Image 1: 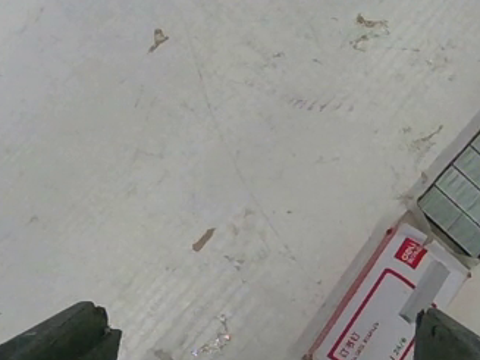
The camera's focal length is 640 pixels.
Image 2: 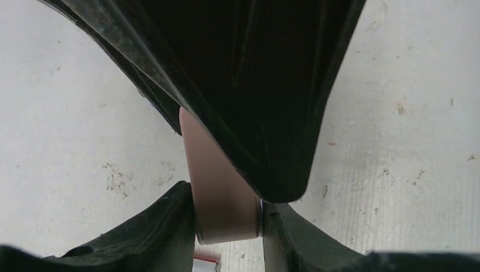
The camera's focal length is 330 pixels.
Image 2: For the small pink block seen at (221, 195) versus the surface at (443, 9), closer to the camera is the small pink block seen at (221, 195).
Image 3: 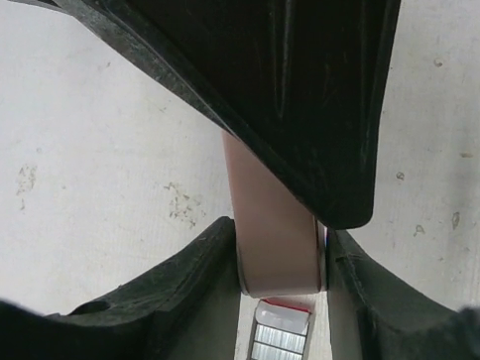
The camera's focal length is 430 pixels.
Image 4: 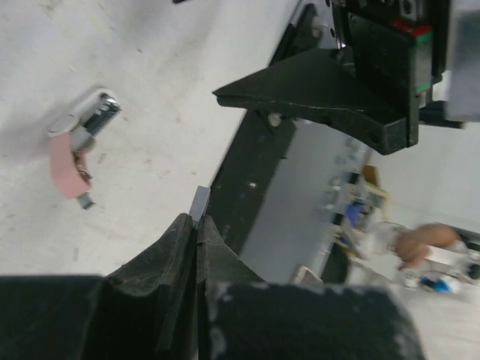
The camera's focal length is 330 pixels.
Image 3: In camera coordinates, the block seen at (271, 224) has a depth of 11.6 cm.
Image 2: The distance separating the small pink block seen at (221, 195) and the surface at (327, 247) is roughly 4.6 cm.
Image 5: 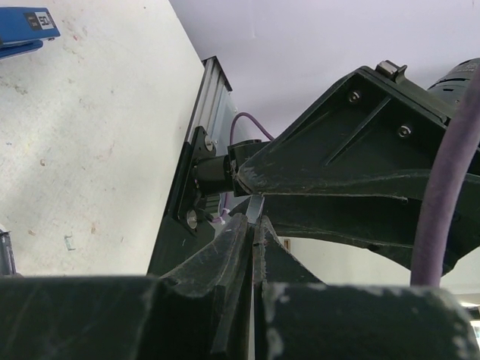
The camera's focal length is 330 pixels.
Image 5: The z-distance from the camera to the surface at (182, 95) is 57.0 cm.
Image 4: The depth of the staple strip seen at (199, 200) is 14.6 cm.
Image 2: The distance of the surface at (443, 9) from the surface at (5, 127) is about 42.9 cm.
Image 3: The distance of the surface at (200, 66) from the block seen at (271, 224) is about 4.6 cm.
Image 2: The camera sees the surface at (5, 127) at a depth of 33.1 cm.
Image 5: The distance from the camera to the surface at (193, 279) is 7.6 cm.
